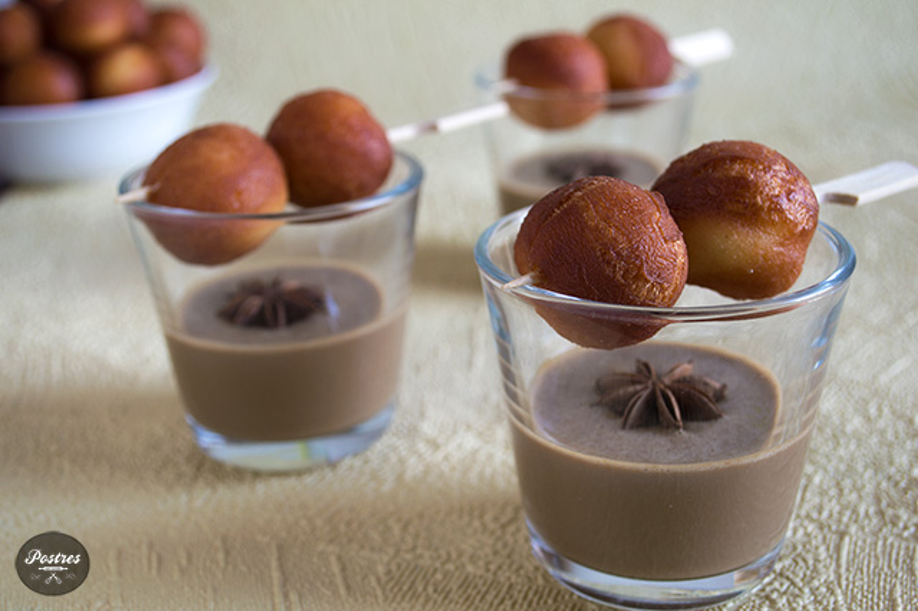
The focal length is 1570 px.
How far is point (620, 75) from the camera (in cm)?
52.8
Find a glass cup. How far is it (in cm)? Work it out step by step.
Position in the image: (322, 330)
Opposite edges: (224, 462), (399, 152)
Size in the image = √((399 − 224)² + (462 − 152)²) = 356 px
Physical size ≈ 9.2 cm
Distance from the camera = focal length × physical size / size in the image = 1570 × 9.2 / 356 = 40.6 cm
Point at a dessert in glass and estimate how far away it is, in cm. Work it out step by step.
Position in the image: (656, 409)
Opposite edges: (595, 181), (707, 603)
Size in the image = √((707 − 595)² + (603 − 181)²) = 437 px
Physical size ≈ 9.4 cm
Distance from the camera = focal length × physical size / size in the image = 1570 × 9.4 / 437 = 33.8 cm
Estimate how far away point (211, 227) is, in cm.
37.8
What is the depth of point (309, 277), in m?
0.405
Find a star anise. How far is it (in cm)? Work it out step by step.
Position in the image: (660, 396)
Opposite edges: (597, 392), (722, 398)
Size in the image = √((722 − 597)² + (398 − 392)²) = 125 px
Physical size ≈ 2.7 cm
Distance from the camera = focal length × physical size / size in the image = 1570 × 2.7 / 125 = 33.9 cm
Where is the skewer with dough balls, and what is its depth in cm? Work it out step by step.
Position in the image: (603, 258)
Opposite edges: (552, 191), (656, 332)
Size in the image = √((656 − 552)² + (332 − 191)²) = 175 px
Physical size ≈ 3.6 cm
Distance from the camera = focal length × physical size / size in the image = 1570 × 3.6 / 175 = 32.3 cm
